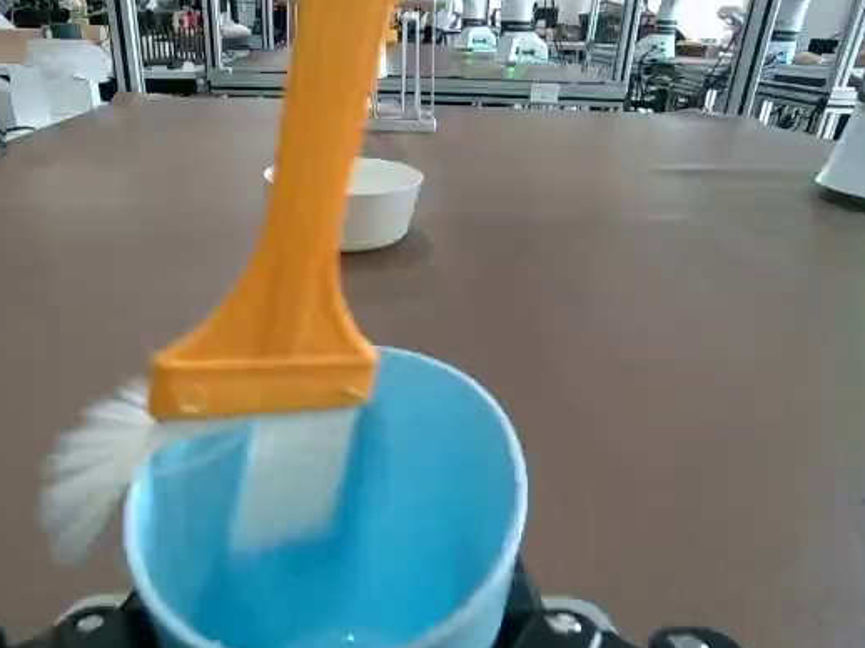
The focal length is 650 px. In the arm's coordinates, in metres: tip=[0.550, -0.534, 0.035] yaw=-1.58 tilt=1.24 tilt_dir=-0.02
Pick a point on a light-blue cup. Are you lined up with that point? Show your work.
Light-blue cup: pixel (349, 632)
Going straight down, the gripper lands at: (349, 551)
Offset right in the picture ≈ 0.000 m
Offset up in the picture ≈ -0.002 m
Picture right, in the arm's axes = (cos(yaw), sin(yaw)) = (cos(-1.58), sin(-1.58)) = (-0.009, -1.000)
Picture up, in the arm's axes = (-sin(yaw), cos(yaw)) = (1.000, -0.009)
Move = offset right × picture right + offset up × picture up = 0.000 × (-0.009, -1.000) + (-0.002) × (1.000, -0.009) = (-0.002, 0.000) m
New position = tip + move = (0.550, -0.534) + (-0.002, 0.000) = (0.548, -0.534) m
Length of the move = √((-0.002)² + 0.000²) = 0.002 m
Lined up (within 0.02 m)? 0.002 < 0.02, so yes
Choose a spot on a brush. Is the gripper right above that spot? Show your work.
Brush: pixel (283, 364)
Going straight down, the gripper lands at: (349, 551)
Offset right in the picture ≈ -0.010 m
Offset up in the picture ≈ -0.021 m (measured in the arm's xy plane; from this camera angle, the point appears above the landing spot)
Picture right, in the arm's axes = (cos(yaw), sin(yaw)) = (cos(-1.58), sin(-1.58)) = (-0.009, -1.000)
Picture up, in the arm's axes = (-sin(yaw), cos(yaw)) = (1.000, -0.009)
Move = offset right × picture right + offset up × picture up = -0.010 × (-0.009, -1.000) + (-0.021) × (1.000, -0.009) = (-0.021, 0.010) m
New position = tip + move = (0.550, -0.534) + (-0.021, 0.010) = (0.529, -0.524) m
Length of the move = √((-0.021)² + 0.010²) = 0.023 m
Lined up (within 0.02 m)? 0.023 ≥ 0.02, so no
